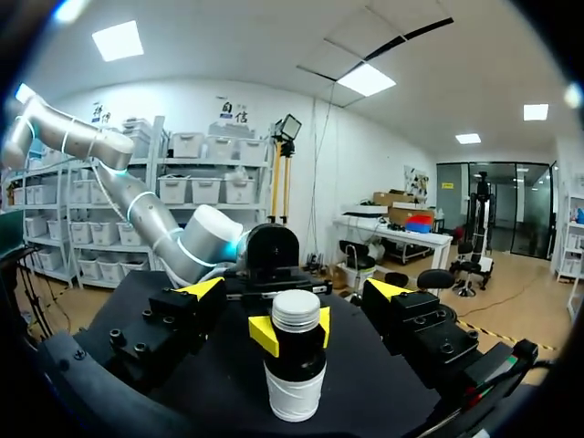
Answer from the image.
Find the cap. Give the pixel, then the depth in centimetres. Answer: 297,309, 14 cm
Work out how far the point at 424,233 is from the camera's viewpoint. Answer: 165 cm
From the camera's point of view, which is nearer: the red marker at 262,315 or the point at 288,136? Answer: red marker not visible
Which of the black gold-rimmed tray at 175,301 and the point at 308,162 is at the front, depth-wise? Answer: not in this picture
